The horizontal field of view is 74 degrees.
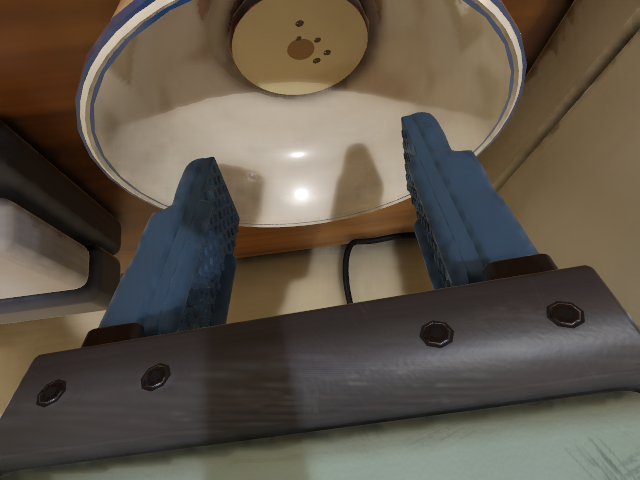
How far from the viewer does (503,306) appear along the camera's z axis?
6.2 cm

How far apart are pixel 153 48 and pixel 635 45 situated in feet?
0.57

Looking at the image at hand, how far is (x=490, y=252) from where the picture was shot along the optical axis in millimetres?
84

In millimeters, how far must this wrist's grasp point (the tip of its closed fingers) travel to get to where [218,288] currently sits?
54

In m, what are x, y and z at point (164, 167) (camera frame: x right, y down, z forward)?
(-0.066, -0.031, 0.182)

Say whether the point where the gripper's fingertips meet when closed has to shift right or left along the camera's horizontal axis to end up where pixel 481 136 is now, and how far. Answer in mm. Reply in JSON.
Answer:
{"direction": "right", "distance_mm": 66}

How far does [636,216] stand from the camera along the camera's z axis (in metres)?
0.16

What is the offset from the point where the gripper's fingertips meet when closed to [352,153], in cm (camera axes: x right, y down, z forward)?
(1.9, -2.0, 6.9)

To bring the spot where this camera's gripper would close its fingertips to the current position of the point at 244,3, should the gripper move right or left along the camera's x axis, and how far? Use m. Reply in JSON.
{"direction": "left", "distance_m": 0.025}

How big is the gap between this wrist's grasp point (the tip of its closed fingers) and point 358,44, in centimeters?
6.3

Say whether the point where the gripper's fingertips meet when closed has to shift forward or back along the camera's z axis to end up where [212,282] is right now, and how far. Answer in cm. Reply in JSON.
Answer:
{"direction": "back", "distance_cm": 2.8}

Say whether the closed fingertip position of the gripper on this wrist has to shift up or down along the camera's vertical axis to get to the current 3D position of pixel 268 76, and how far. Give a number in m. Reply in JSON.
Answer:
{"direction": "up", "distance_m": 0.047}

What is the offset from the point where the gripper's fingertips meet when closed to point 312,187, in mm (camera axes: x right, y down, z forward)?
(-2, -3, 72)

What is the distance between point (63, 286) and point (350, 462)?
254 millimetres

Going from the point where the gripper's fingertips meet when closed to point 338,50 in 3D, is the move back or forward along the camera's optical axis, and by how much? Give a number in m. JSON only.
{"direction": "forward", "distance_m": 0.025}

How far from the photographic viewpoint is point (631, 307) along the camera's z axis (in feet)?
0.56

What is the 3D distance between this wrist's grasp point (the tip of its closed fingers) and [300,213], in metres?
0.07

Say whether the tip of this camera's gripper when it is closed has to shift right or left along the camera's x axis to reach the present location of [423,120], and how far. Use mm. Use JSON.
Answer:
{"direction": "right", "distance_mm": 34}

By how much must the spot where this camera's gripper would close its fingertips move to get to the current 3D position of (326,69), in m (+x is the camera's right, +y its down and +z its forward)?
(0.005, -0.050, 0.034)

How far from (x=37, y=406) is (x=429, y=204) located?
0.09 m
